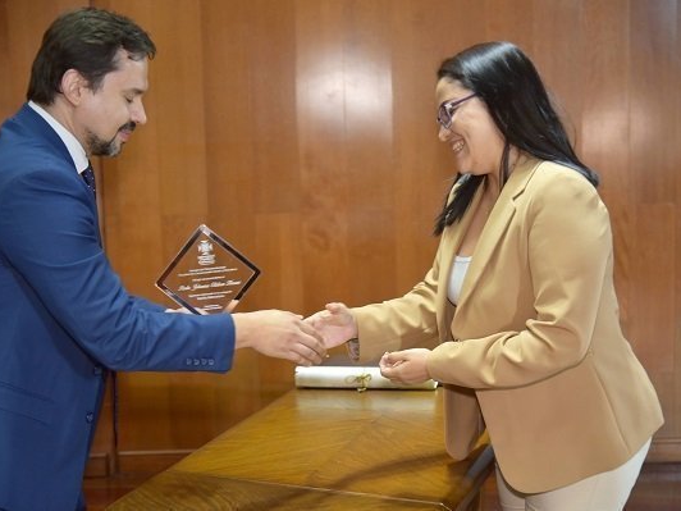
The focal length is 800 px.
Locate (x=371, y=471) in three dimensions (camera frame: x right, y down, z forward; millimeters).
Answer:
(80, 549, 2018)

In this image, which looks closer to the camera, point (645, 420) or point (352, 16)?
point (645, 420)

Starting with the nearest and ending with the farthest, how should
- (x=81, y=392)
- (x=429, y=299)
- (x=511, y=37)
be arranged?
(x=81, y=392) → (x=429, y=299) → (x=511, y=37)

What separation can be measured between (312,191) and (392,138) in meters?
0.49

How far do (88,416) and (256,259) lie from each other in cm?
234

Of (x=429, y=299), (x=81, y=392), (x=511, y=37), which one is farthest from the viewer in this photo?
(x=511, y=37)

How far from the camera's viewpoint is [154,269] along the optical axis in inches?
163

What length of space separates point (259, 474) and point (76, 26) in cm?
118

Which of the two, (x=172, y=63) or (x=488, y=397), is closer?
(x=488, y=397)

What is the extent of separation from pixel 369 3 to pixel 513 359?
268 cm

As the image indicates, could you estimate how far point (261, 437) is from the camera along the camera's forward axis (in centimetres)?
234

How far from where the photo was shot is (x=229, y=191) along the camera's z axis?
412 cm

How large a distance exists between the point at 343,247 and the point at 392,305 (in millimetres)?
1705

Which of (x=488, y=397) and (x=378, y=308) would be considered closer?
(x=488, y=397)

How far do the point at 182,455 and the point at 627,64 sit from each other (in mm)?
3053

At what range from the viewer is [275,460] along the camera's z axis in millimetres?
2118

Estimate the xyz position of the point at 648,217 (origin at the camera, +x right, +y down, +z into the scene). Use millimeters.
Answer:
(1561, -195, 4041)

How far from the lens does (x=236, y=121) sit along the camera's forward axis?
13.4ft

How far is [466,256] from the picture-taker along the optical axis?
7.05ft

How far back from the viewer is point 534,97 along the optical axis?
6.24 feet

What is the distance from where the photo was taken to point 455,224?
7.34 ft

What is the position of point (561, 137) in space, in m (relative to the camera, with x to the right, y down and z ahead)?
(0.53, -0.28, 1.92)

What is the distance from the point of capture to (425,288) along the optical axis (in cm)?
245
